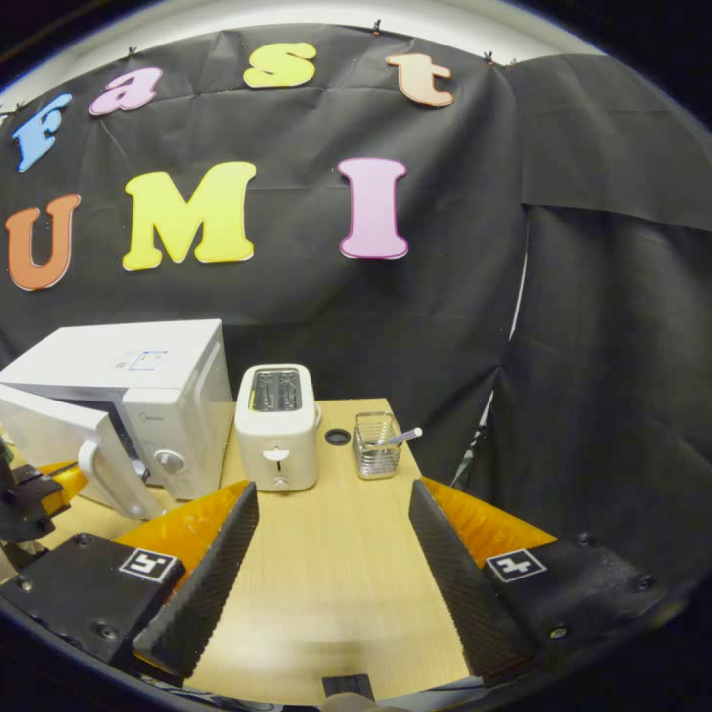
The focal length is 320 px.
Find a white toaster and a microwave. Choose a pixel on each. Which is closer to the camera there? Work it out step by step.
White toaster: pixel (278, 425), depth ≈ 47.2 cm
Microwave: pixel (133, 371), depth ≈ 41.6 cm
Depths: 41.6 < 47.2
Answer: microwave
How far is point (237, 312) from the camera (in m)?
0.798
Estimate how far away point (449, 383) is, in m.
0.927
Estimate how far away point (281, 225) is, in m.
0.715
